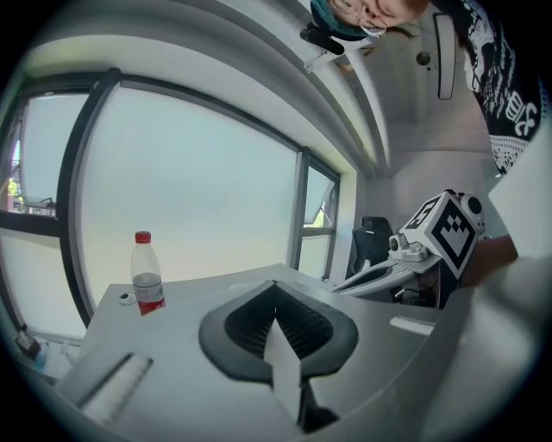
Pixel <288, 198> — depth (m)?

1.260

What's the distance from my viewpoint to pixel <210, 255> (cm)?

78.9

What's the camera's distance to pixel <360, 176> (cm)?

192.0

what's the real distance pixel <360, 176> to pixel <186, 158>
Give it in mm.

2368

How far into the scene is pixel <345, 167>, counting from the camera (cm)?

157.0

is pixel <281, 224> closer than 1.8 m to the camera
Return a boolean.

true

